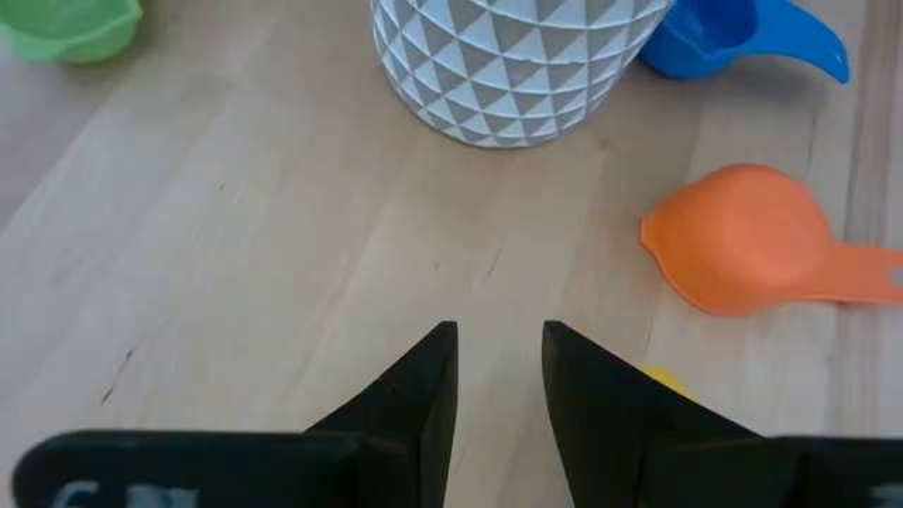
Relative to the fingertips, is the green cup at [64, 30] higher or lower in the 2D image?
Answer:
higher
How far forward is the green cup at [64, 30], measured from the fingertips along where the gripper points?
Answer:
12.4 cm
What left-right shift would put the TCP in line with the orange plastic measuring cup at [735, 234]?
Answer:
right by 11.1 cm
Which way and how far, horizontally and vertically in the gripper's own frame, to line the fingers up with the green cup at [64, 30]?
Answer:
left by 18.3 cm / up by 8.2 cm
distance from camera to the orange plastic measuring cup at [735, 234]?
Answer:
19.7 cm
